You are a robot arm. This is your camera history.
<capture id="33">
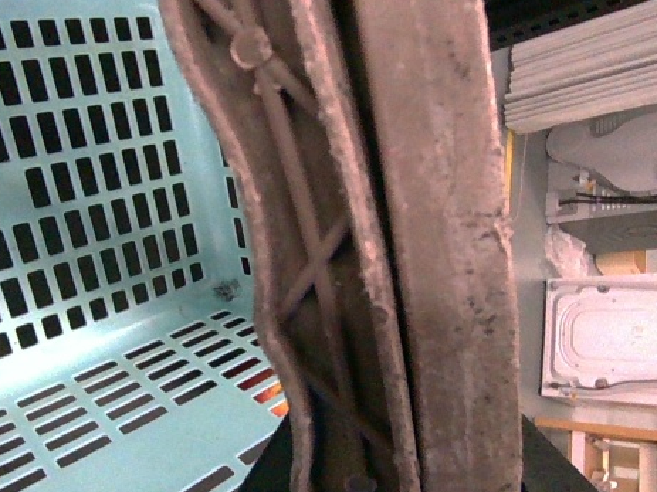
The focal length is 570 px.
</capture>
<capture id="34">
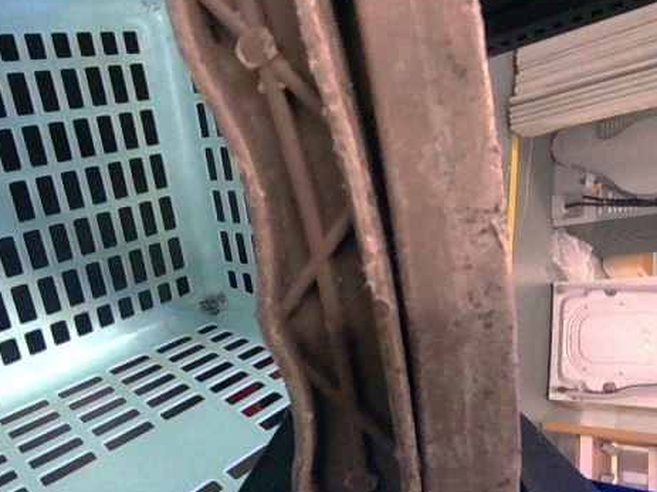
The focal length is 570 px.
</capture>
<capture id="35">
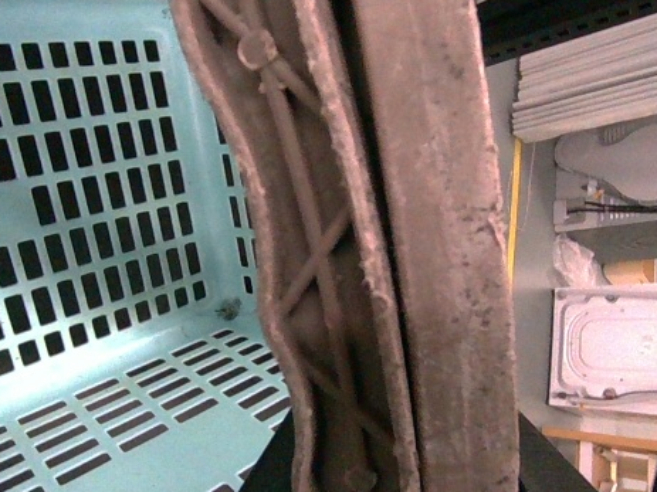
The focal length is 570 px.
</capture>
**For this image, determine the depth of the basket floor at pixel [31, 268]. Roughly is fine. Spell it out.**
thirty-one centimetres

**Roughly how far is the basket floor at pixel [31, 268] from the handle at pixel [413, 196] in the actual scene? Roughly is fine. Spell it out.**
thirty centimetres

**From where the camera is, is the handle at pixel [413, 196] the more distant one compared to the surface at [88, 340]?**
no

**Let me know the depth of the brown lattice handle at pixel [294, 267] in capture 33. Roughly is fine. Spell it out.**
eight centimetres

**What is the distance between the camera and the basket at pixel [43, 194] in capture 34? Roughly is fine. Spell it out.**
thirty-one centimetres

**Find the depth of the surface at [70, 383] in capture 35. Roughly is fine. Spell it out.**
thirty-one centimetres

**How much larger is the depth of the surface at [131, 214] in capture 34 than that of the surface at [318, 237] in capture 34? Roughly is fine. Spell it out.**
twenty-eight centimetres

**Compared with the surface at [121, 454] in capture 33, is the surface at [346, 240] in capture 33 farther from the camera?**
no

